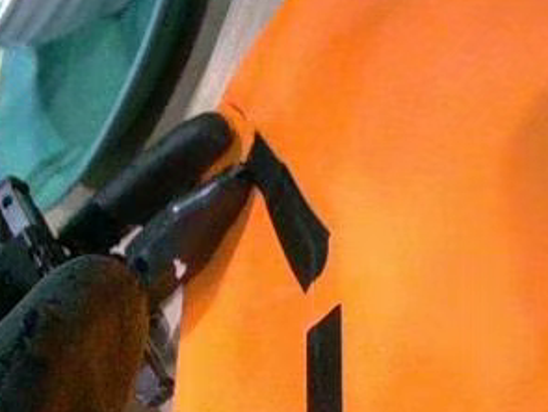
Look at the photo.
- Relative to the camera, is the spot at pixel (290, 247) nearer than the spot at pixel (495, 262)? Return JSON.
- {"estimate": false}
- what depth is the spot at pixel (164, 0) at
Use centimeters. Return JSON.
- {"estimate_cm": 29.6}
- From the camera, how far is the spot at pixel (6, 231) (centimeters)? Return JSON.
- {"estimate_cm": 28.0}
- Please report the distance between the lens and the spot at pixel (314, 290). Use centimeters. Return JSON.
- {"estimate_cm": 18.5}
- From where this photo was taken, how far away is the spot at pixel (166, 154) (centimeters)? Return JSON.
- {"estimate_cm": 27.3}
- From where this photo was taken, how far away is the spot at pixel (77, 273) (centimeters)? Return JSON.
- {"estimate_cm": 8.9}
